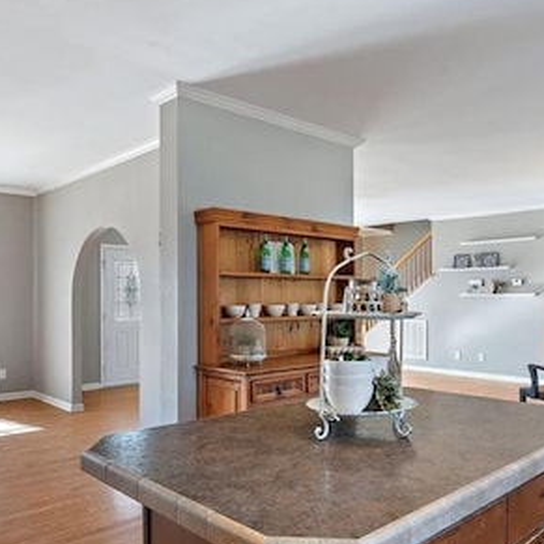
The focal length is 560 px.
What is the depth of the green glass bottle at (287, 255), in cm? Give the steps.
Edge pixels: (286, 237), (287, 274)
Actual span ≈ 27.5 cm
Span in pixels = √((287 − 286)² + (274 − 237)²) = 37 px
Distance = focal length × actual span ÷ span in pixels = 560 × 27.5 ÷ 37 = 416.2 cm
